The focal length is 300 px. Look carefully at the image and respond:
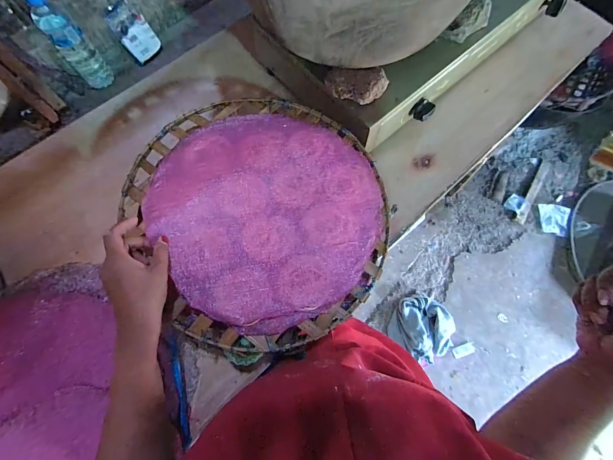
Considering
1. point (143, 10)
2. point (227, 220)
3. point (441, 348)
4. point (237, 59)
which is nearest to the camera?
point (227, 220)

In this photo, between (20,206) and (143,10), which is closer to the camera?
(20,206)

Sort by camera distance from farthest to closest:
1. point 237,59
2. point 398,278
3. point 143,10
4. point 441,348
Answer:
point 398,278, point 441,348, point 143,10, point 237,59

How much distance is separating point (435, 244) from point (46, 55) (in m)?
1.60

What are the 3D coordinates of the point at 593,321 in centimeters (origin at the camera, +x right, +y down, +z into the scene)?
(29.8, 9.5, 31.2)

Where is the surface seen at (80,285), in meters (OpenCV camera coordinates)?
(-0.390, 0.096, 0.517)

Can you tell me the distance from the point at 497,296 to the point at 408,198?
1.19 meters

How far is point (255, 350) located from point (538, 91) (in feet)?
2.69

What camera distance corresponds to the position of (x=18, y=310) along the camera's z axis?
18.64 inches

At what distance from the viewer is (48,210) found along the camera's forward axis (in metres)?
0.57

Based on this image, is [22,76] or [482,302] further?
[482,302]

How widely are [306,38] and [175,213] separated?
12.74 inches

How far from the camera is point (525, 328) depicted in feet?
4.60

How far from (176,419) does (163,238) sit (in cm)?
27.6

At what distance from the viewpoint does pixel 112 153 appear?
2.031 feet

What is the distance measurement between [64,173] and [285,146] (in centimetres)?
45.4

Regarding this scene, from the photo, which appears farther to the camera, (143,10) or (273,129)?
(143,10)

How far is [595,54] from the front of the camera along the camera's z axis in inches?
51.63

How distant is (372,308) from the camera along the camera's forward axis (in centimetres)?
144.8

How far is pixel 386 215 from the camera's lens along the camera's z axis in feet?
1.61

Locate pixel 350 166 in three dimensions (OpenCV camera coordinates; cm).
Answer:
(7.4, -10.8, 50.8)

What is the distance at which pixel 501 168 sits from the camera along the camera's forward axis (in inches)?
65.94

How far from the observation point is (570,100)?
1336mm
